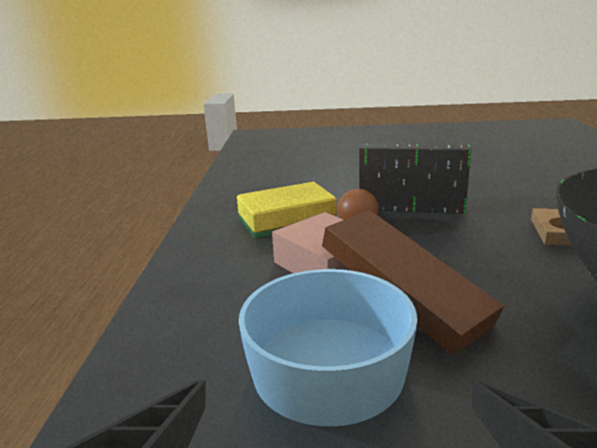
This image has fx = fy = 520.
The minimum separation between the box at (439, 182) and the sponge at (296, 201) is 3.6 cm.
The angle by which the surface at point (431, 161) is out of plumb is 0 degrees.
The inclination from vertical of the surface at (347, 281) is 5 degrees.
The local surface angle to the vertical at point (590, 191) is 21 degrees.
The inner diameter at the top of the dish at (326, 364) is 10.6 cm.
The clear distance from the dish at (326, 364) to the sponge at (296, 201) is 16.4 cm.
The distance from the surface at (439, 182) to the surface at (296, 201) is 16.0 cm.
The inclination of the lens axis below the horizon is 24 degrees.
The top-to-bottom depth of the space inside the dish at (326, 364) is 3.9 cm.
